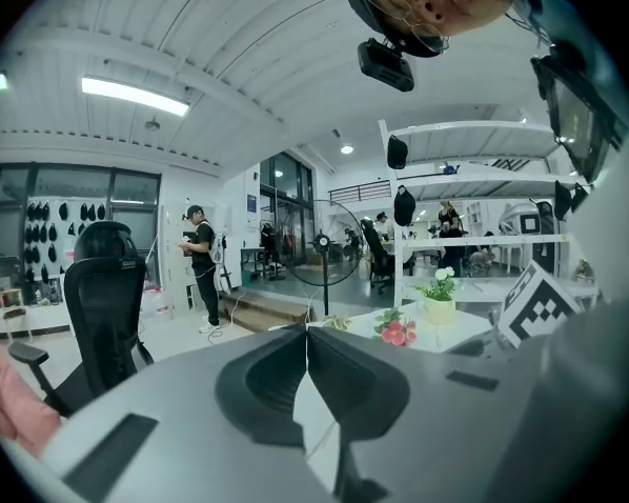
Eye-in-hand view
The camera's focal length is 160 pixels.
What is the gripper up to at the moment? The gripper appears empty and isn't handling anything, so no particular task is evident.
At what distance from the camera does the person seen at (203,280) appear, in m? 1.71 m
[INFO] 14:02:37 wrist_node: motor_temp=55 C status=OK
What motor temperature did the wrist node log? The wrist node logged a motor temperature of 55 C.
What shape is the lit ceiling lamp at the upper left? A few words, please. A long, thin rectangle
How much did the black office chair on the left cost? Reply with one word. Unknown
